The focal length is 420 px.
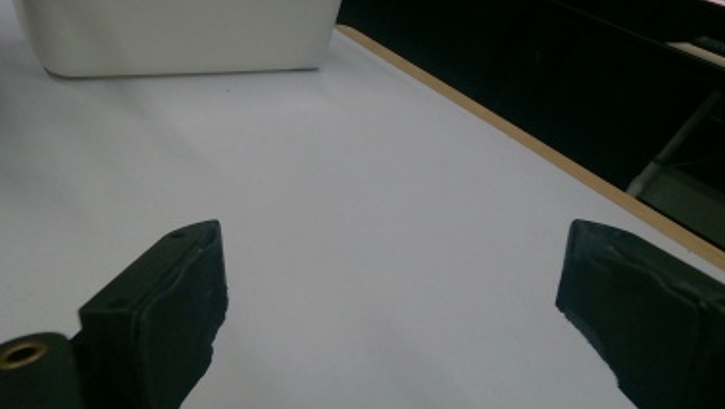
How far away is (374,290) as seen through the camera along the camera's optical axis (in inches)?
9.21

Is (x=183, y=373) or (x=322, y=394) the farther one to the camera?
(x=322, y=394)

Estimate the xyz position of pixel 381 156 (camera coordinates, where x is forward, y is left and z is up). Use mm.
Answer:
(357, -16, 41)

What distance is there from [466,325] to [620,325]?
15.9 centimetres

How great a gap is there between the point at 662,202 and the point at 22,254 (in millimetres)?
1805

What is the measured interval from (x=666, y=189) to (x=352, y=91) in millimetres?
1497

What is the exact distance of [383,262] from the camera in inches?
9.99

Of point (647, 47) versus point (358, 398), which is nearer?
point (358, 398)

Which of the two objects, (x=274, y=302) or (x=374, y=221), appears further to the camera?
(x=374, y=221)

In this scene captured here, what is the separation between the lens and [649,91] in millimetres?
1455

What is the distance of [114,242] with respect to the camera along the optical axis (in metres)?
0.21

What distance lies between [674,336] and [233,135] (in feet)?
1.00

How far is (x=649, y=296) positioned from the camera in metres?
0.07

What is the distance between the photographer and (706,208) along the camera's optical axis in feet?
4.64

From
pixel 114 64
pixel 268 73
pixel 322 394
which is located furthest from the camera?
pixel 268 73

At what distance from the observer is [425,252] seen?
272 mm

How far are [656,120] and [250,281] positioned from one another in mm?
1685

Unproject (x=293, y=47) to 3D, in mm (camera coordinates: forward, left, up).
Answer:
(427, 71, 160)

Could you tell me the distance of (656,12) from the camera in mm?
1582

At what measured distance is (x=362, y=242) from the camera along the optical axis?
262 millimetres

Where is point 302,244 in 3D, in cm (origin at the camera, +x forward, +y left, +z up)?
(24.7, 3.5, -2.4)

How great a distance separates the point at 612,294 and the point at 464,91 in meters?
1.64

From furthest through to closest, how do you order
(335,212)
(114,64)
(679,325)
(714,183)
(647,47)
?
(714,183) → (647,47) → (114,64) → (335,212) → (679,325)
